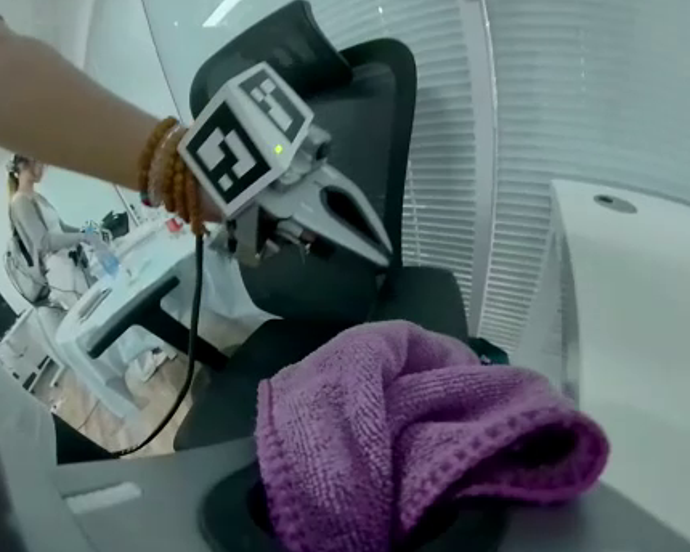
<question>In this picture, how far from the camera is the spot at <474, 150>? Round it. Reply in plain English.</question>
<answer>Along the camera's viewing axis, the spot at <474, 150> is 16 inches out.</answer>
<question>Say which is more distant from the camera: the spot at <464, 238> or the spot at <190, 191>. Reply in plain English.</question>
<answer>Seen from the camera, of the spot at <464, 238> and the spot at <190, 191> the further one is the spot at <464, 238>.</answer>
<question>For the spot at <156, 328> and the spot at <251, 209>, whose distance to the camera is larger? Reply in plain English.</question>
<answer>Comparing how far the spot at <156, 328> and the spot at <251, 209> are from the camera, the farther is the spot at <156, 328>.</answer>
